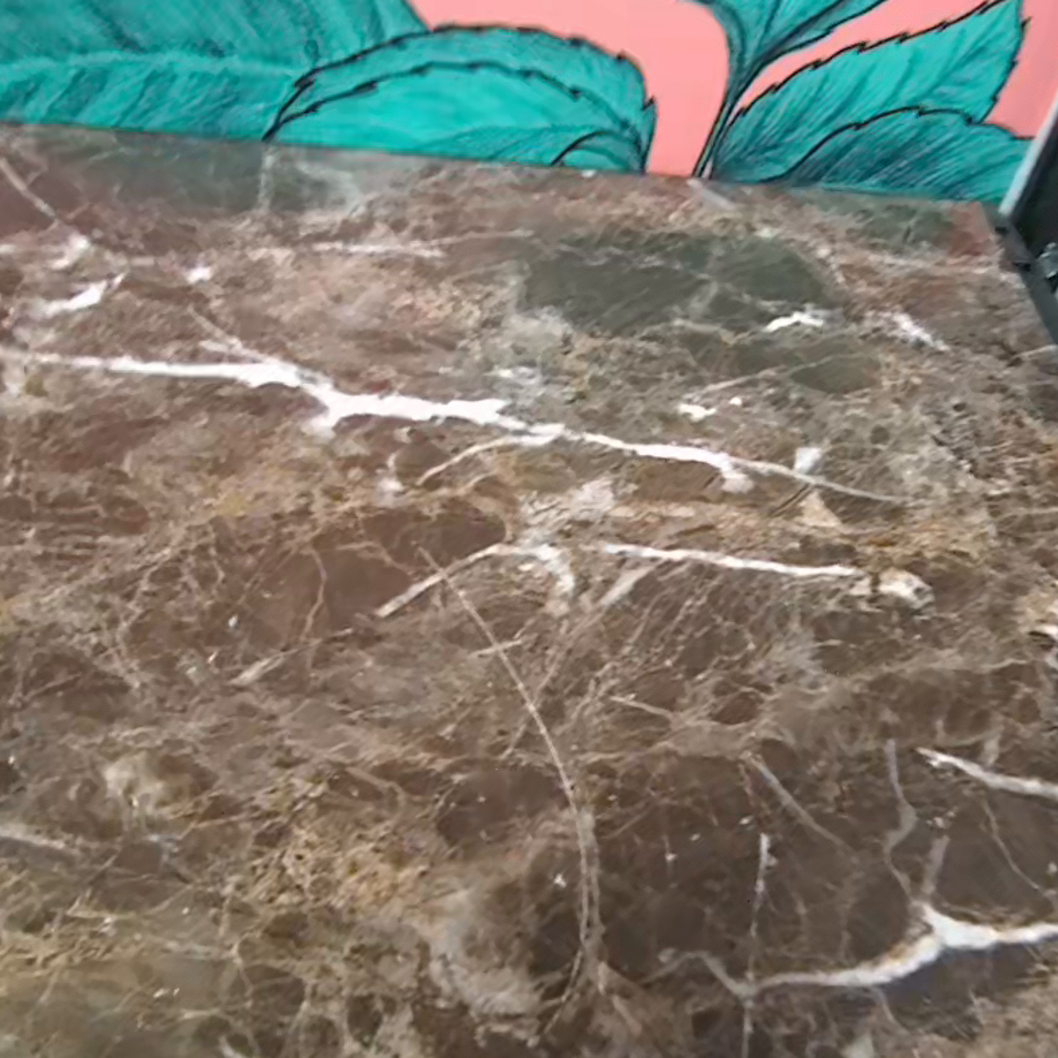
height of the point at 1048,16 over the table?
It's 61 millimeters up.

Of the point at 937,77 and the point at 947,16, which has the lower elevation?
It's the point at 937,77.

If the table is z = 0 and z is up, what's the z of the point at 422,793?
Its height is 0 millimeters.

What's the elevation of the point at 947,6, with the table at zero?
It's 60 millimeters up.

